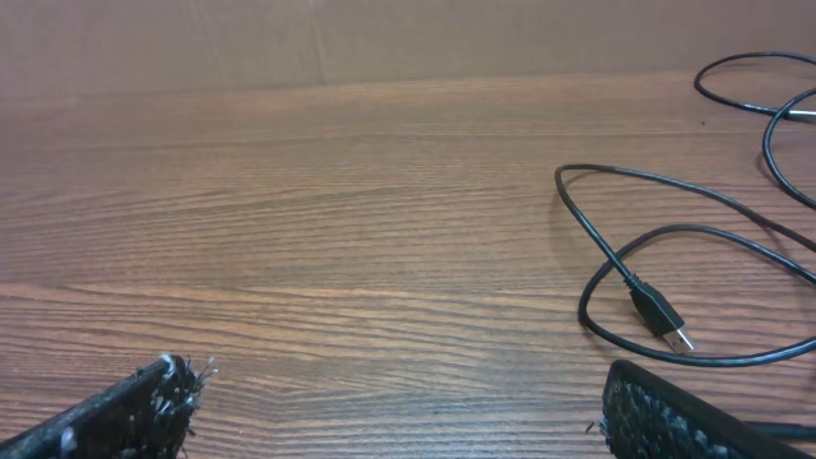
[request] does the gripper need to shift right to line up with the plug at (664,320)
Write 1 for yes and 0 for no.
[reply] 1
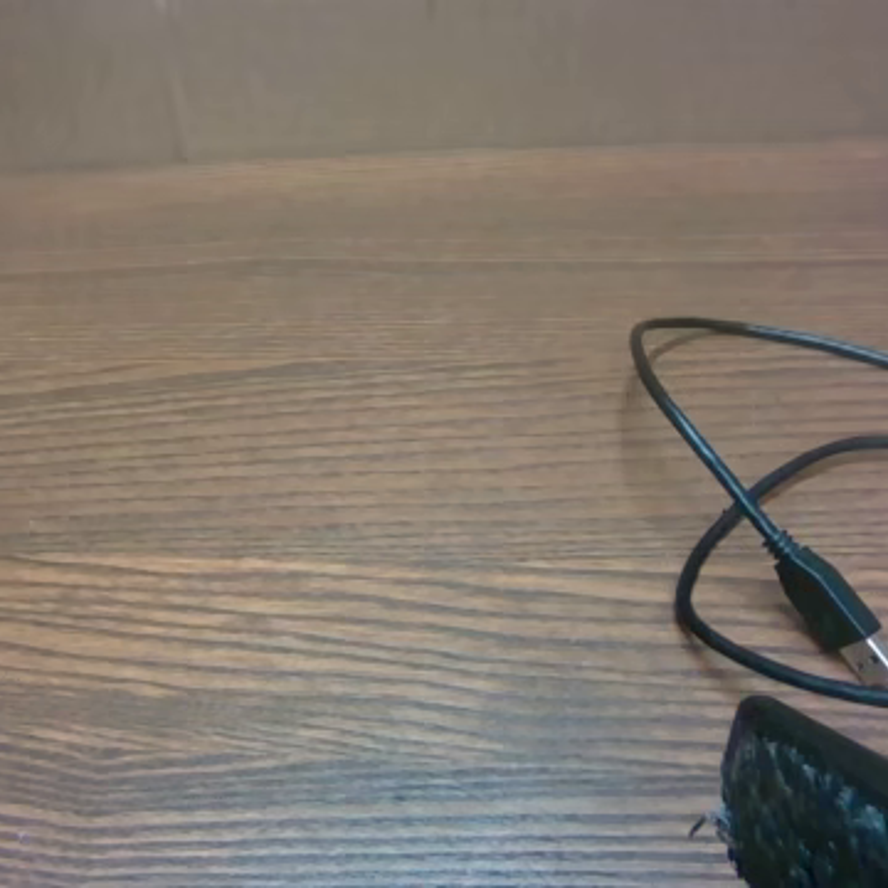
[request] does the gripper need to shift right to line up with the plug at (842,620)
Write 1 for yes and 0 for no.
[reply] 1
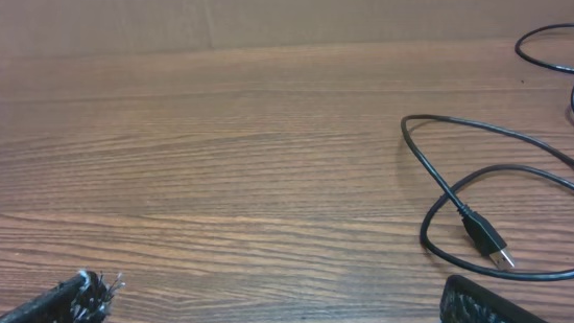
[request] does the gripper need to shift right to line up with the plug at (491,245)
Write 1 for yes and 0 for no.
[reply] 1
